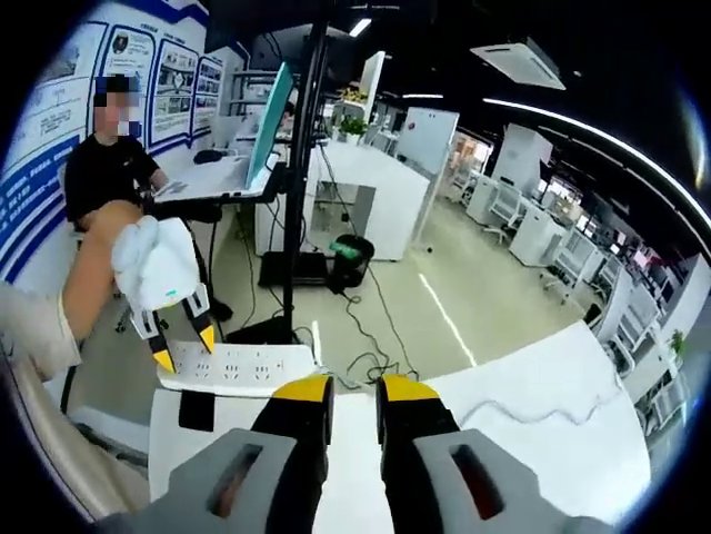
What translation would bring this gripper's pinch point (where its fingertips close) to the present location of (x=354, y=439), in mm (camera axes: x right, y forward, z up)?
(-11, 99, -148)

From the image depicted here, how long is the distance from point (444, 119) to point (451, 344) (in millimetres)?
1792

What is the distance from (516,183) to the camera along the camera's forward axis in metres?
4.28

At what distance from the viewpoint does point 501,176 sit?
15.083ft

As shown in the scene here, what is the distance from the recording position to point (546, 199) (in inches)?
133.33

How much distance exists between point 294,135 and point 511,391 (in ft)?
2.38

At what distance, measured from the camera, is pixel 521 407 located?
27.9 centimetres

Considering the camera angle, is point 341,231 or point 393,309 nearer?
point 393,309

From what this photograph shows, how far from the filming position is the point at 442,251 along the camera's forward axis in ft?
7.79

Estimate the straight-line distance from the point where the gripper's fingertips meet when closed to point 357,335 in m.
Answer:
1.21

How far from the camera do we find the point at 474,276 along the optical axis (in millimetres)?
2125

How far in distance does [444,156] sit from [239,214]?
2026mm

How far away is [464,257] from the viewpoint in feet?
7.85

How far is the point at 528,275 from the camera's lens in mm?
2492

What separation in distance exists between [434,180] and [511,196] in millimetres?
1938

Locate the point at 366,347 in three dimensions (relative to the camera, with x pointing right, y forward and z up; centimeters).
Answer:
(6.1, 123.6, -42.5)

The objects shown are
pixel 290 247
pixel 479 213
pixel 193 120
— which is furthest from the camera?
pixel 479 213

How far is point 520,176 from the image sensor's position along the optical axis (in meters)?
4.16

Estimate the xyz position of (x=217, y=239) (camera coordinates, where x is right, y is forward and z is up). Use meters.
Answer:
(-1.183, 1.755, 0.262)

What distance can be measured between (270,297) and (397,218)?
1074 mm

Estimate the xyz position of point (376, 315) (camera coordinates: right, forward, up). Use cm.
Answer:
(13.3, 144.8, -28.4)

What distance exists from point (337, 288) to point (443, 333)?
77.2 cm

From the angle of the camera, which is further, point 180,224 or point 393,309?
point 393,309

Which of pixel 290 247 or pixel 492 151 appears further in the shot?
pixel 492 151

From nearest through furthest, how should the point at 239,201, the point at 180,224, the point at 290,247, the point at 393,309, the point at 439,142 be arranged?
the point at 180,224, the point at 239,201, the point at 290,247, the point at 393,309, the point at 439,142

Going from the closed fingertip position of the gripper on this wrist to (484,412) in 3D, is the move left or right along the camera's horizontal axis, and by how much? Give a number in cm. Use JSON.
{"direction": "right", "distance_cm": 19.2}

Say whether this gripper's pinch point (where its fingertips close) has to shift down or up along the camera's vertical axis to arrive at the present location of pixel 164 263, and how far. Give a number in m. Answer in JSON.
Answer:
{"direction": "up", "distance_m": 0.061}
